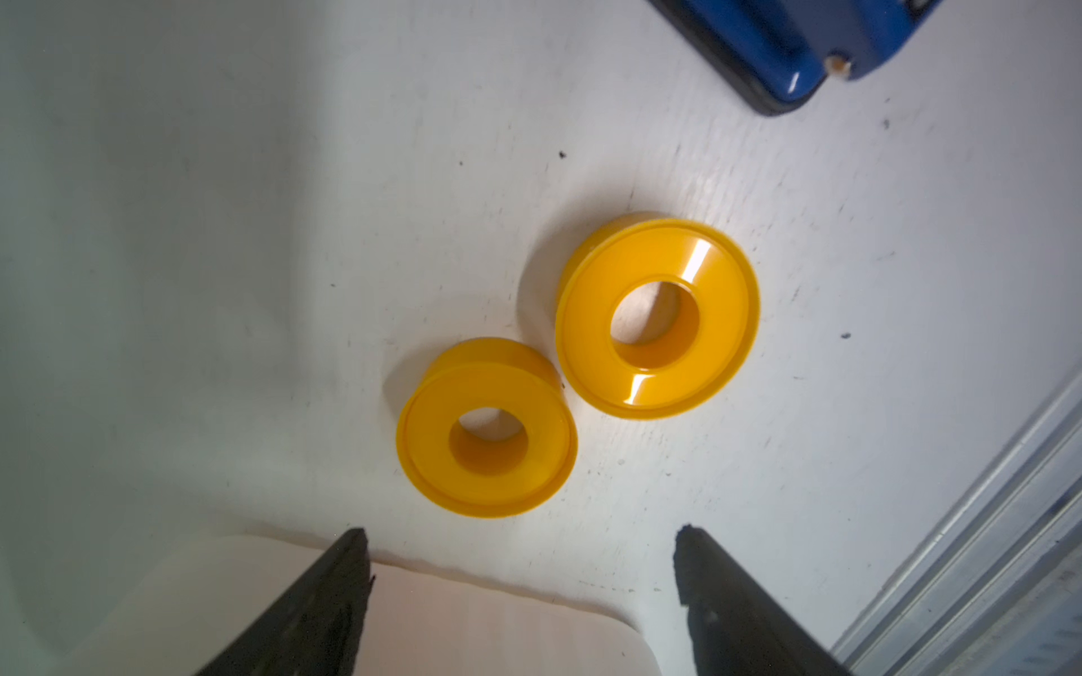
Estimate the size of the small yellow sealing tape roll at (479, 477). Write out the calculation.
Physical span ≈ 5.9 cm
Opposite edges: (445, 508), (540, 354)
Span in pixels = sqrt((540 - 445)^2 + (508 - 354)^2) = 181 px
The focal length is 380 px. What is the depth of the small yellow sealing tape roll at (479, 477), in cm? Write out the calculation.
Depth = focal length * physical span / span in pixels = 380 * 5.9 / 181 = 12.4 cm
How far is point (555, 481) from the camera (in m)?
0.126
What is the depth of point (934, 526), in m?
0.165
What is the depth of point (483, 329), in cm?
12.2
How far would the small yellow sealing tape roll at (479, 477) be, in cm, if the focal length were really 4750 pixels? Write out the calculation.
Depth = focal length * physical span / span in pixels = 4750 * 5.9 / 181 = 154.8 cm
